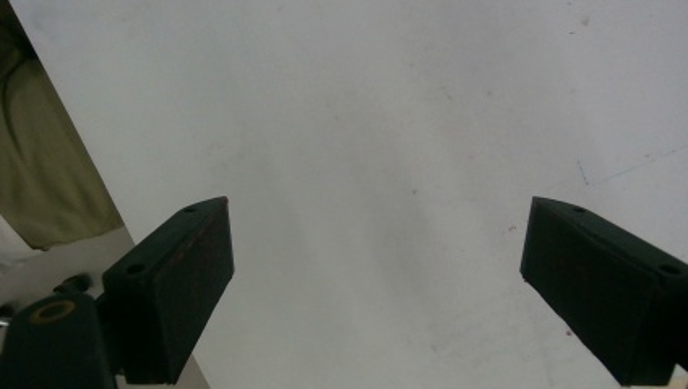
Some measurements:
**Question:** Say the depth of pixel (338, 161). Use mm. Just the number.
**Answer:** 196

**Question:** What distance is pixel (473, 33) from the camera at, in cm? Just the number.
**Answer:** 18.2

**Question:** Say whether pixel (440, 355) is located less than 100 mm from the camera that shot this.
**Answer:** No.

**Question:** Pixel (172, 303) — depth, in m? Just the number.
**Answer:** 0.067

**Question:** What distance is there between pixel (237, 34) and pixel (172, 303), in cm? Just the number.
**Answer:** 16.7

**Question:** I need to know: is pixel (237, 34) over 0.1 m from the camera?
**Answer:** Yes.

